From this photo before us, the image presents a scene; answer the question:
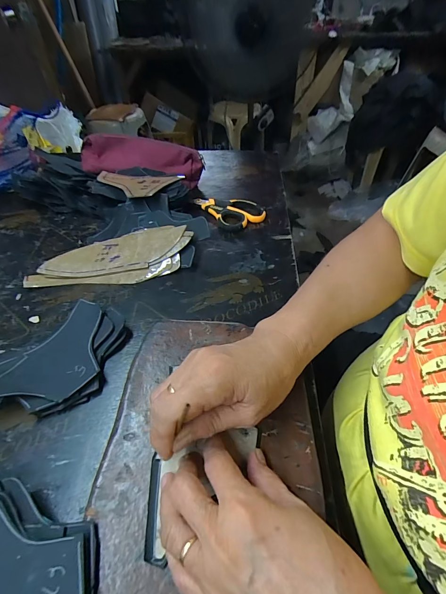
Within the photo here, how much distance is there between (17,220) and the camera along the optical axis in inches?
21.71

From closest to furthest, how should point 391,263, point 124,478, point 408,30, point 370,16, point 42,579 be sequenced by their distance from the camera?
1. point 42,579
2. point 124,478
3. point 391,263
4. point 408,30
5. point 370,16

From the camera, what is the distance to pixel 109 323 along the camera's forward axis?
35.9 centimetres

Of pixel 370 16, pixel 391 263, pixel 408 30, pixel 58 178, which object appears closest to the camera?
pixel 391 263

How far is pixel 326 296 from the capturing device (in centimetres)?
28.2

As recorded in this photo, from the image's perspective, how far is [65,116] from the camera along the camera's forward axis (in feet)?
3.000

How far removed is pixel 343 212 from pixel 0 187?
58.63 inches

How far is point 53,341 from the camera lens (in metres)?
0.342

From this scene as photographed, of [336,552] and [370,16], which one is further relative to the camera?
[370,16]

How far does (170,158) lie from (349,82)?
143.7cm

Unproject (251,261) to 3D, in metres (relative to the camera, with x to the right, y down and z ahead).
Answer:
(0.042, -0.051, 0.442)

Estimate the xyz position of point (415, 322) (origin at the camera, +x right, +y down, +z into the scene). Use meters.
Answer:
(0.137, 0.018, 0.218)

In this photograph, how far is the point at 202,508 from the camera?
182mm

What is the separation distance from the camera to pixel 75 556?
20.2cm

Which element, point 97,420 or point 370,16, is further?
point 370,16

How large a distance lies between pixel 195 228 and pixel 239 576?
391mm

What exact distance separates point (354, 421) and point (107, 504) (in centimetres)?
22.7

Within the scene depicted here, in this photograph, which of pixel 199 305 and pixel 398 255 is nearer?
pixel 398 255

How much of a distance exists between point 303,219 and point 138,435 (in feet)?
5.455

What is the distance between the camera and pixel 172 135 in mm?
1990

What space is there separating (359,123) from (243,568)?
6.120ft

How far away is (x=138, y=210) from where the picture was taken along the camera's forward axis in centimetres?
48.8

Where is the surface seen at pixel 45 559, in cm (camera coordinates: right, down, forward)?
(-11.7, 17.3, 20.2)
